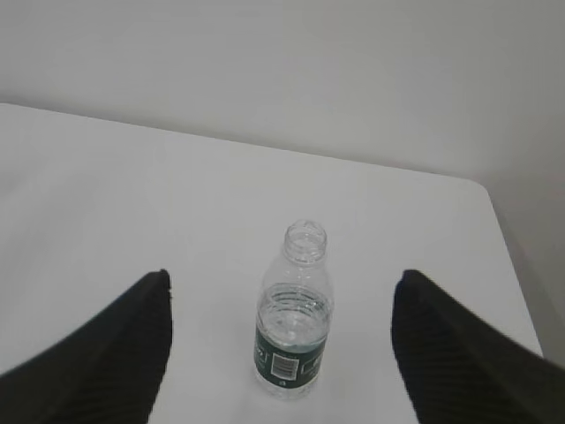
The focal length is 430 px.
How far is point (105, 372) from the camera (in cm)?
7.9
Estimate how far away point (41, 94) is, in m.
0.751
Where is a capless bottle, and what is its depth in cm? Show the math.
Pixel: (293, 322)
Edge pixels: (258, 300), (333, 309)
Apparent size = √((333 - 258)² + (309 - 300)²) = 76 px
Actual size ≈ 5.7 cm
Distance from the camera = focal length × actual size / apparent size = 430 × 5.7 / 76 = 32.2 cm
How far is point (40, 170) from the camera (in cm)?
61.5
